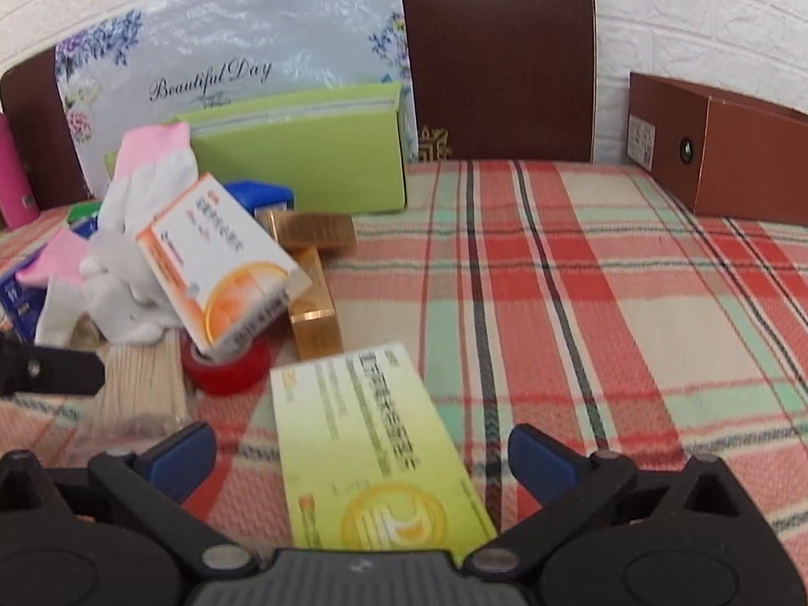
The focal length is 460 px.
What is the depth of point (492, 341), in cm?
24.3
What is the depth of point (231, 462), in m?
0.193
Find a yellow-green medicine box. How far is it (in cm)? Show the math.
Position in the image: (378, 458)
Edges: (282, 476), (455, 447)
Apparent size = √((455 - 282)² + (476 - 447)²) = 175 px
Real size ≈ 6.6 cm
Distance from the camera = focal length × real size / apparent size = 460 × 6.6 / 175 = 17.3 cm
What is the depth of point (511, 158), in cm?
48.6
